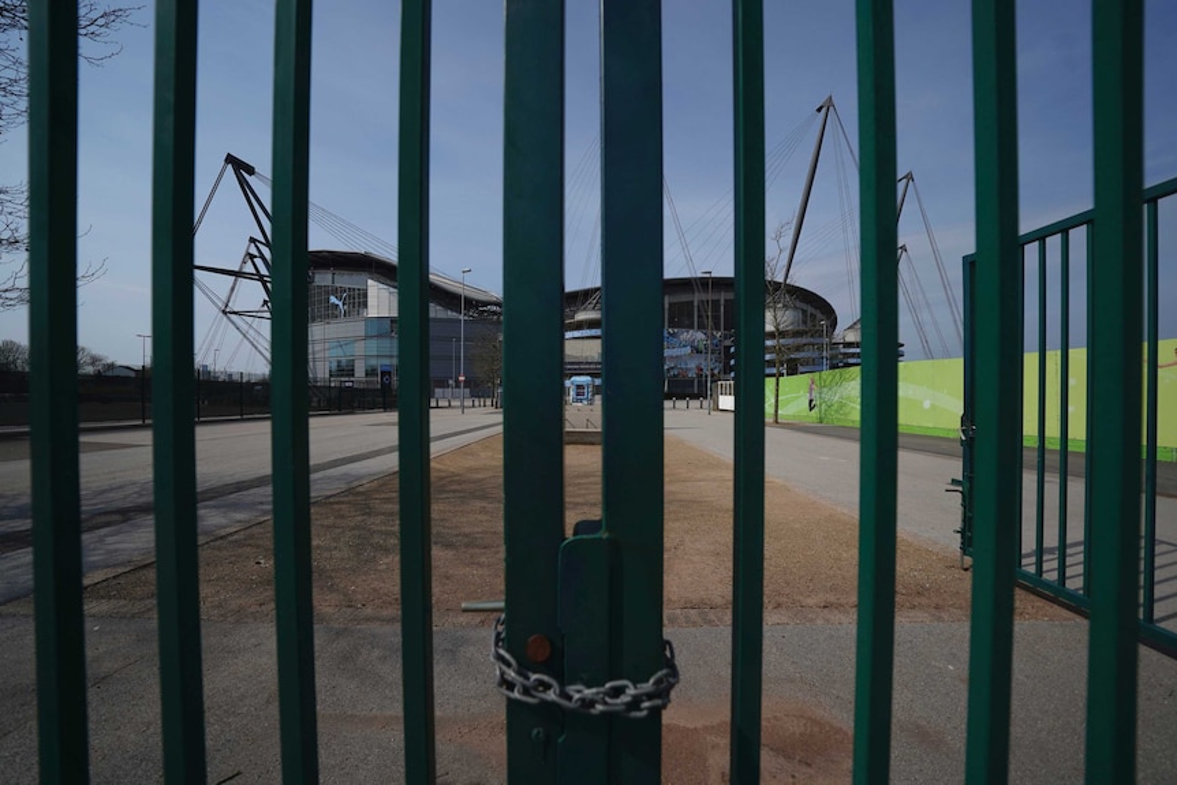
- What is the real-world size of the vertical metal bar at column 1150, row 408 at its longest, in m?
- 2.047 meters
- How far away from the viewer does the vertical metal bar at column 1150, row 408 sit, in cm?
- 320.7 centimeters
